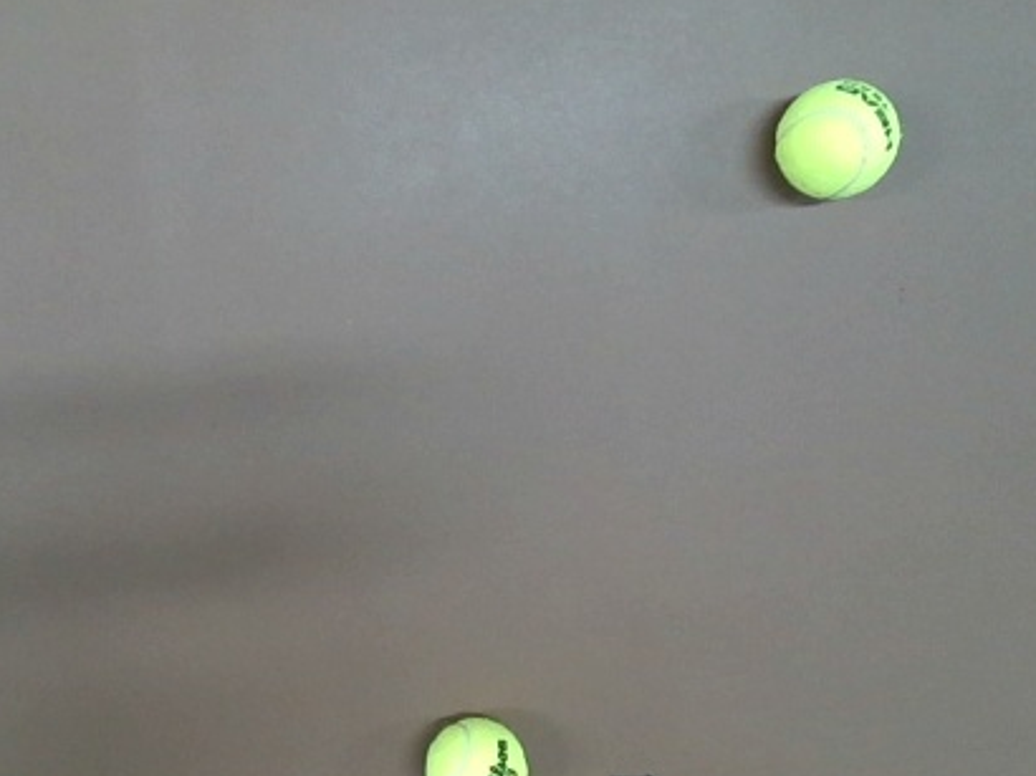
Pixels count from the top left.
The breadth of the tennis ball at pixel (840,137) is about 6 centimetres.
